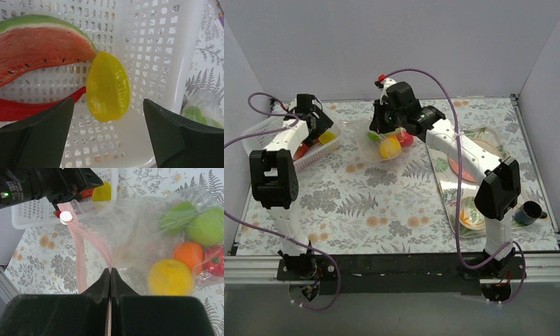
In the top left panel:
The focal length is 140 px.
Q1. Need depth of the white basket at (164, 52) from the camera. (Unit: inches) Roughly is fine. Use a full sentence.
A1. The camera sees the white basket at (164, 52) at a depth of 6 inches.

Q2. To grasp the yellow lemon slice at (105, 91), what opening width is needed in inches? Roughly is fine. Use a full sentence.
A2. Edge to edge, the yellow lemon slice at (105, 91) spans 2 inches.

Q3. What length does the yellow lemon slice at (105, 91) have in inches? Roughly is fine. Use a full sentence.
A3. From one end to the other, the yellow lemon slice at (105, 91) is roughly 4 inches.

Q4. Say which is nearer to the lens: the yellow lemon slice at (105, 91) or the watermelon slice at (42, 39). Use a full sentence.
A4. In the depth comparison of the yellow lemon slice at (105, 91) and the watermelon slice at (42, 39), the closer one is the watermelon slice.

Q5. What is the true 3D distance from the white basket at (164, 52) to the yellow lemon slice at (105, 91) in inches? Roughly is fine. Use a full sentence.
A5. The 3D distance between the white basket at (164, 52) and the yellow lemon slice at (105, 91) comes to 3 inches.

